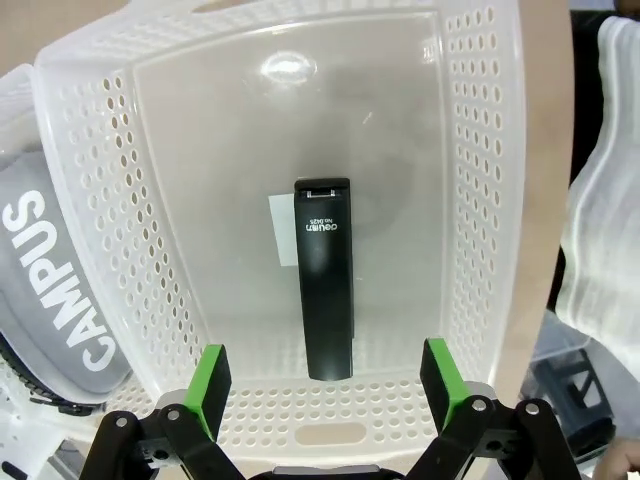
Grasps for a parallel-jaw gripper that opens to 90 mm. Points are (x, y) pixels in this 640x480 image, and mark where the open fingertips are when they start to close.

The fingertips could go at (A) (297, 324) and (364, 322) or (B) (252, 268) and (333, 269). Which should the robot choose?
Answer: A

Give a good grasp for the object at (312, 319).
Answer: [[287, 272], [369, 270]]

